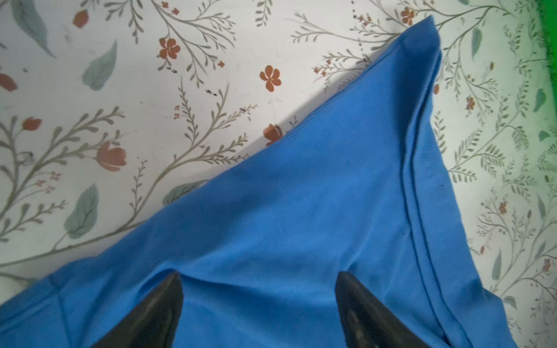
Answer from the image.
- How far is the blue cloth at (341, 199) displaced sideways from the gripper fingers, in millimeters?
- From here, 64 mm right.
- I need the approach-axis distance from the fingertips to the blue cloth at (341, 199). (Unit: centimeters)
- That'd be 6.6 cm.
